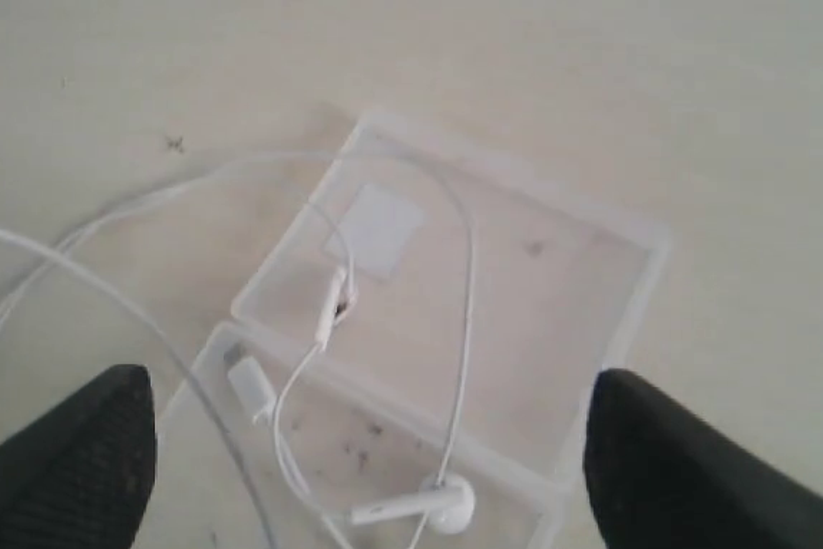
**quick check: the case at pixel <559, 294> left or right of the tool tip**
Right.

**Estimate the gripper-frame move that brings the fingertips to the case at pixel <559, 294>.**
Right 0.064 m, down 0.031 m, forward 0.107 m.

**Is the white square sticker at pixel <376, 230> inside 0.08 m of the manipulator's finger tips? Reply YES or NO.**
NO.

